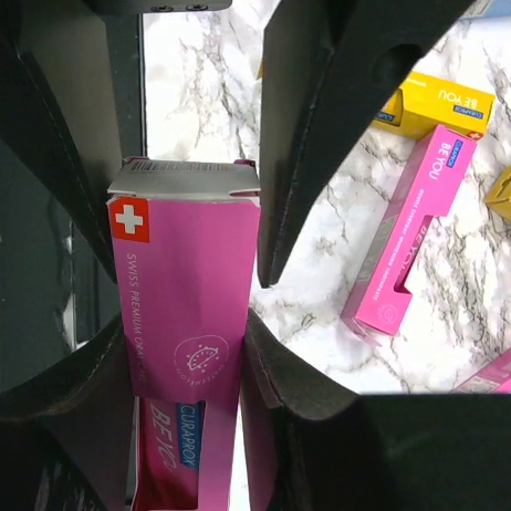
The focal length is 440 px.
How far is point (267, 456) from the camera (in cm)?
7.3
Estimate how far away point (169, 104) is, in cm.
36.7
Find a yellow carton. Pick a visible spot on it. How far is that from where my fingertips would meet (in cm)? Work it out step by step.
Where the fingertips would meet: at (188, 316), depth ≈ 14.9 cm
Yellow carton: at (426, 102), depth ≈ 32.0 cm
Forward = object depth - fingertip depth = 32.0 - 14.9 = 17.1 cm
Right of the fingertips ≈ 17.0 cm
Down from the fingertips ≈ -13.6 cm
Distance = sqrt(forward^2 + right^2 + down^2) = sqrt(17.1^2 + 17.0^2 + (-13.6)^2) = 27.7 cm
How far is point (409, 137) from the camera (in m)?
0.36
